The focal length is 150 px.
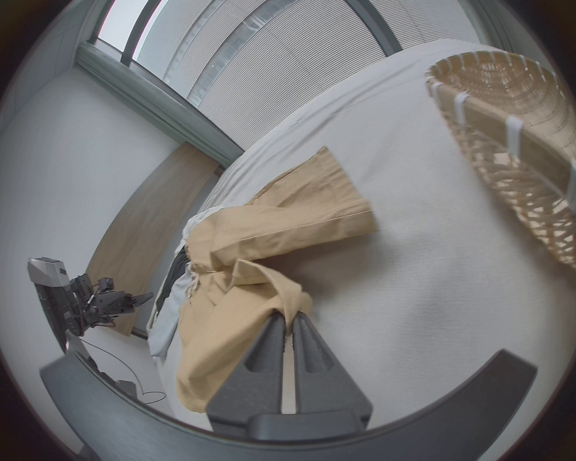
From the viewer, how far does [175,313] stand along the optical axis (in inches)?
14.27

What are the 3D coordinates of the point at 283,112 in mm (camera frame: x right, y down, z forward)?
(-29, -865, 967)

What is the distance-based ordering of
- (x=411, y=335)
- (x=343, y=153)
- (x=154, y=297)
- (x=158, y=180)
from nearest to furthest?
(x=411, y=335) → (x=343, y=153) → (x=154, y=297) → (x=158, y=180)

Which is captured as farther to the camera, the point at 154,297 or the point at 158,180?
the point at 158,180

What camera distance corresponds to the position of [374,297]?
97 mm

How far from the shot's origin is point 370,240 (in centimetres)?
12.2

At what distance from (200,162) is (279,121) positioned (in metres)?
0.76

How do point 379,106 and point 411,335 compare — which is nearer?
point 411,335

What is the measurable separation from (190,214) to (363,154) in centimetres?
125.5

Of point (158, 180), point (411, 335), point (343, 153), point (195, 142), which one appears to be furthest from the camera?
point (195, 142)

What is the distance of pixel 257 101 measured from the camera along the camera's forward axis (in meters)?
0.93

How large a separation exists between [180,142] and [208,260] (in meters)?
1.49

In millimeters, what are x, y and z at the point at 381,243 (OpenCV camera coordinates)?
(75, 10, 114)

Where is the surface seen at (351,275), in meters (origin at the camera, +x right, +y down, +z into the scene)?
(0.052, 0.036, 0.119)

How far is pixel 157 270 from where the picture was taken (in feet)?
2.58

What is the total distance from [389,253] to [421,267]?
2.6 centimetres

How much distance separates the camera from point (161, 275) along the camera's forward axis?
31.34 inches

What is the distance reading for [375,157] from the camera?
16.6 cm

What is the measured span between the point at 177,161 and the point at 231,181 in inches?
29.68

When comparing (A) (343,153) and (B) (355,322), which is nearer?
(B) (355,322)

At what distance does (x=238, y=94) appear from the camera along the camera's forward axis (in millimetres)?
892

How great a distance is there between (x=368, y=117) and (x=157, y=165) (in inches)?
56.82

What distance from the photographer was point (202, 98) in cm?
91.6
